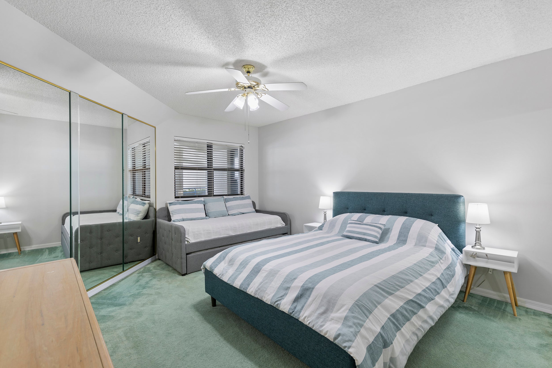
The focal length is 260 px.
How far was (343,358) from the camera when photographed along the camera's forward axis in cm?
136

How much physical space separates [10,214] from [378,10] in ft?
10.4

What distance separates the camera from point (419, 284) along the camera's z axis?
1.92m

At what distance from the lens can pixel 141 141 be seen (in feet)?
12.5

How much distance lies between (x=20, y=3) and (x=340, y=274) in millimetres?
2779

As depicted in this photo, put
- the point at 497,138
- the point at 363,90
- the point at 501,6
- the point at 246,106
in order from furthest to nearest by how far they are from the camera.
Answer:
the point at 246,106, the point at 363,90, the point at 497,138, the point at 501,6

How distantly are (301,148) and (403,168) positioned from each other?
72.6 inches

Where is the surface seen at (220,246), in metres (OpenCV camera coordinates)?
(-0.82, 0.92, 3.78)

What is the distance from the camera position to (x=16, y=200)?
205 centimetres

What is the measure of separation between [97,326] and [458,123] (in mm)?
3555

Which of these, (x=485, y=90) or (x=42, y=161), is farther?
(x=485, y=90)

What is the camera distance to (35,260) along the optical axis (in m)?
2.18

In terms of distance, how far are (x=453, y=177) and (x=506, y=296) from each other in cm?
132

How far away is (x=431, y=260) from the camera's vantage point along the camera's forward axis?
228 centimetres

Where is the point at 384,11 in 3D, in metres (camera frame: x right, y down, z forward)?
(0.77, -1.22, 1.81)

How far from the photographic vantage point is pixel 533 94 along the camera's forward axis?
8.06ft

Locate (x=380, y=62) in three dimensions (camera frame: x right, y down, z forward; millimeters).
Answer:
(1059, -1230, 2581)

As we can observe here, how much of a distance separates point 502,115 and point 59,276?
3.84 m

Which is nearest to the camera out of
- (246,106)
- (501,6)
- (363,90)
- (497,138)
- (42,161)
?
(501,6)

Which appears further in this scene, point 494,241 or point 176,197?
point 176,197

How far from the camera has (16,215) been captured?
2054 mm

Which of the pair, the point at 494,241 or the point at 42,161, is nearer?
the point at 42,161

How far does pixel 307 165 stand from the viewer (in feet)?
15.1
